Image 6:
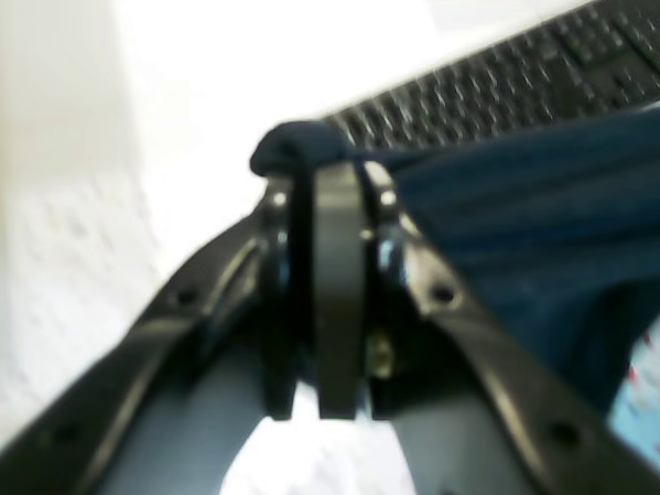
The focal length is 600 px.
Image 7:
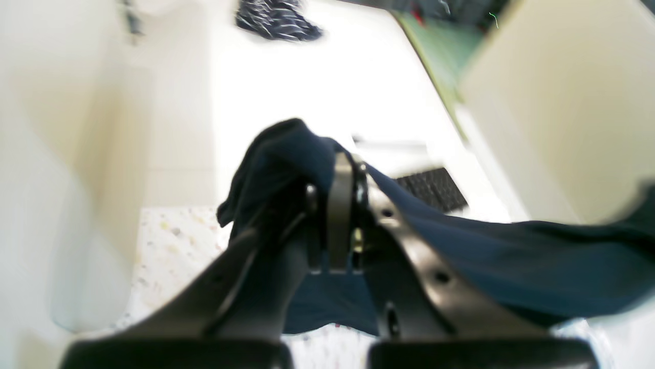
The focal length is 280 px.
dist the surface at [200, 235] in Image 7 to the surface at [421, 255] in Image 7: 44.7cm
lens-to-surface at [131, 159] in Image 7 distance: 47.8cm
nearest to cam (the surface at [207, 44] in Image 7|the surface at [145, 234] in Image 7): The surface at [145, 234] in Image 7
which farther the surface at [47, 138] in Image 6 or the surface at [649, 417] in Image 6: The surface at [47, 138] in Image 6
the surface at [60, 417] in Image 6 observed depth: 6.4cm
